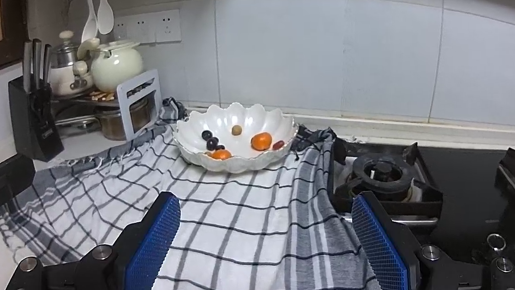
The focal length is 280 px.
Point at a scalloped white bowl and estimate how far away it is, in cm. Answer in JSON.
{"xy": [255, 121], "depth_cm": 74.9}
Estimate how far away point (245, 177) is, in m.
0.569
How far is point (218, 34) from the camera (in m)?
0.730
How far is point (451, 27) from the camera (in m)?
0.583
